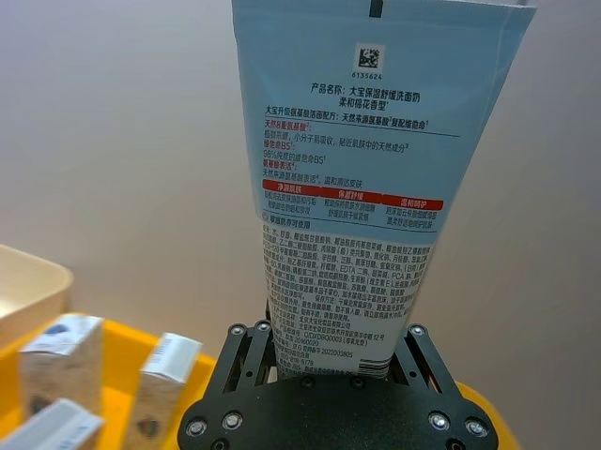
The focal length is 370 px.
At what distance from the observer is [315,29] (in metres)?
0.072

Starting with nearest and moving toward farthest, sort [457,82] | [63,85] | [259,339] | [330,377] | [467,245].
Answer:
[457,82]
[330,377]
[259,339]
[467,245]
[63,85]

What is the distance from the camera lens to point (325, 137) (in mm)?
83

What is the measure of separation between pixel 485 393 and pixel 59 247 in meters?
0.545

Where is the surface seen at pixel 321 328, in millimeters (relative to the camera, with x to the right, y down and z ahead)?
(6, 33, 117)

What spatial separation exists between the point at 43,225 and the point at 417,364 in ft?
1.604

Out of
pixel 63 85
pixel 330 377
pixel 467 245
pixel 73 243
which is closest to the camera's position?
pixel 330 377

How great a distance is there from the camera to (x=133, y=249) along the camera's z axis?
447mm

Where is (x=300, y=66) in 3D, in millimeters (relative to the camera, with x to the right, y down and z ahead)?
(0, -33, 75)

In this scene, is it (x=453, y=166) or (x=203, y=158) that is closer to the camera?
(x=453, y=166)

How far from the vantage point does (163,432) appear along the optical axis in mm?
301

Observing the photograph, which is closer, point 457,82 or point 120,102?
point 457,82

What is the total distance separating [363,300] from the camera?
0.355 ft

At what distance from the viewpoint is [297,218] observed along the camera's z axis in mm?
97

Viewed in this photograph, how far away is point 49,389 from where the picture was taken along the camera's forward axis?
0.934ft

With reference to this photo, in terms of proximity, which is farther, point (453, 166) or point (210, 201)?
point (210, 201)

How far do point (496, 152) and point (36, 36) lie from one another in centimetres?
52.0

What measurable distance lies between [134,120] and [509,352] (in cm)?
49.5

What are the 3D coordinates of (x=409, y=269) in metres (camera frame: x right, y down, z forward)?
(0.029, 0.012, 0.101)

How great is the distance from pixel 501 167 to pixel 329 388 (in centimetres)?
34.2

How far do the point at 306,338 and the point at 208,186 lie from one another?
1.076 feet

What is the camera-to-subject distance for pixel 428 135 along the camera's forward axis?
0.258ft

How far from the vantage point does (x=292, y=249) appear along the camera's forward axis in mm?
103
